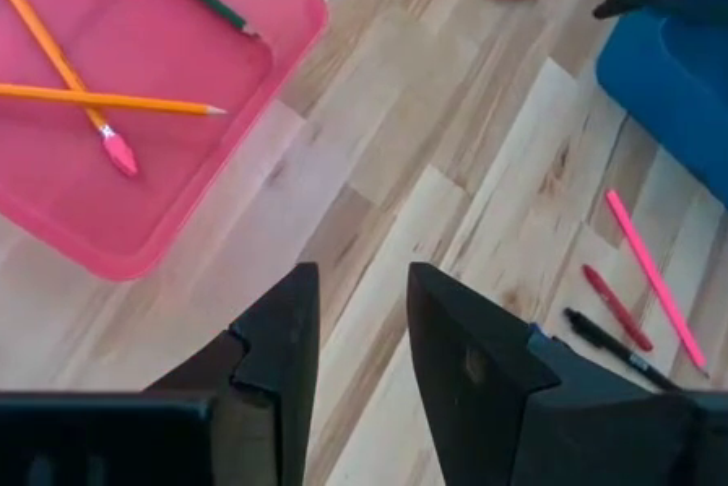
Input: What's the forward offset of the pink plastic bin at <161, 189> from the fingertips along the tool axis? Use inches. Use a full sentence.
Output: The along-axis distance from the fingertips to the pink plastic bin at <161, 189> works out to 7.7 in.
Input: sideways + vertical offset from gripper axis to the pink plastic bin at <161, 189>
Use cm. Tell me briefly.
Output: Shift 10.6 cm left and 4.5 cm down.
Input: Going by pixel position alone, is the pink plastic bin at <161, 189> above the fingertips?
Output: Yes.
